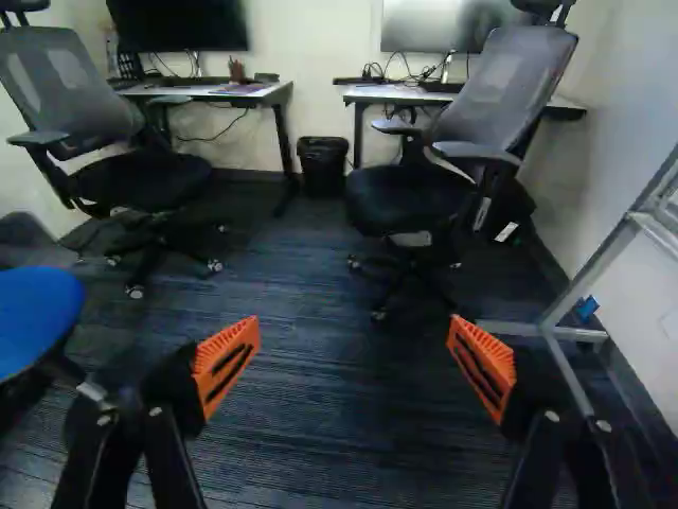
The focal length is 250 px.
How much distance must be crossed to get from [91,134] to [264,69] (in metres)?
1.130

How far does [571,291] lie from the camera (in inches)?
34.04

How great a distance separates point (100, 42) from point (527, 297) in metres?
3.026

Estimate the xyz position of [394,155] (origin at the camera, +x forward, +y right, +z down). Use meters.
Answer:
(1.964, 0.357, -0.848)

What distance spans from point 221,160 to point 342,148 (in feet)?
3.695

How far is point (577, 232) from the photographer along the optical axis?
1241mm

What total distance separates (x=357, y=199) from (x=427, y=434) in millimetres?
852

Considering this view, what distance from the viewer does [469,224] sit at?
85.6 centimetres

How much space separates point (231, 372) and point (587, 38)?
208.7cm

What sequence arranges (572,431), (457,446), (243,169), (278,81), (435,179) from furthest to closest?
1. (243,169)
2. (278,81)
3. (435,179)
4. (457,446)
5. (572,431)

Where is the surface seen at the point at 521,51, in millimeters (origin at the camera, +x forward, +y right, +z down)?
(743, 523, -643)

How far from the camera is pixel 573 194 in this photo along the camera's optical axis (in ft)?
4.215

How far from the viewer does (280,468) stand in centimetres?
77.0

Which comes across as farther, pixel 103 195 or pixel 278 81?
pixel 278 81

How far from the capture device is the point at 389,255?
1.509 meters

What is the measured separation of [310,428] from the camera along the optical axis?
2.786ft

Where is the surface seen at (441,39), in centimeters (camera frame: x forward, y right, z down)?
(138.1, 51.4, -124.8)

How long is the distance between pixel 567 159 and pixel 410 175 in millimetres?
974

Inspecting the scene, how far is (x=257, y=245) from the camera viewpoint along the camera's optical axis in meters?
1.558

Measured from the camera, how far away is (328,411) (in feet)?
2.912

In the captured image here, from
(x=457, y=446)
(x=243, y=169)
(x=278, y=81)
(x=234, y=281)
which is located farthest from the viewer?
(x=243, y=169)

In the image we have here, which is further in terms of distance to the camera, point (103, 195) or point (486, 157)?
point (103, 195)

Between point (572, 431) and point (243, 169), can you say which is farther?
point (243, 169)
